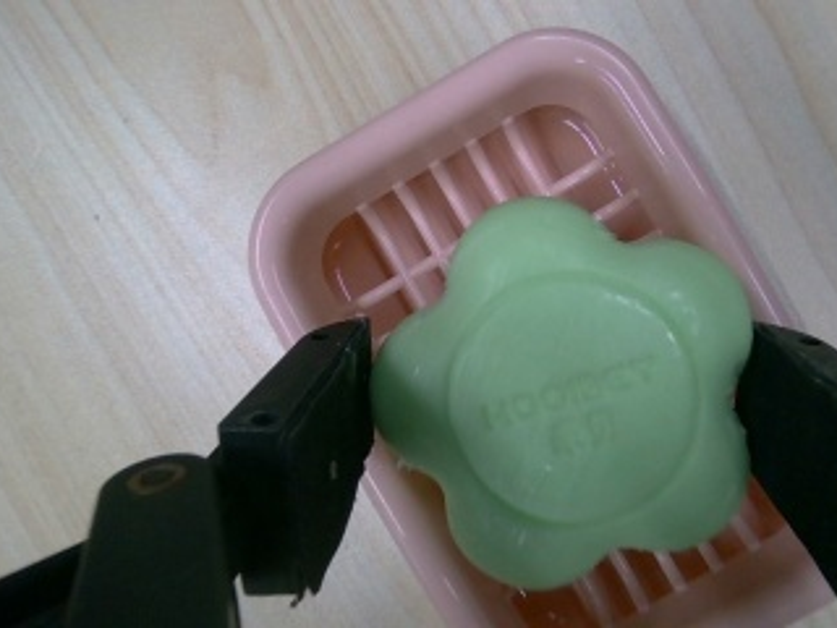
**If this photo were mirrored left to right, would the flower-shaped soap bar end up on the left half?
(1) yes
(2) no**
(1) yes

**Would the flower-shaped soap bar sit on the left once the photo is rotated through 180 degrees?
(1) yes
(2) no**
(1) yes

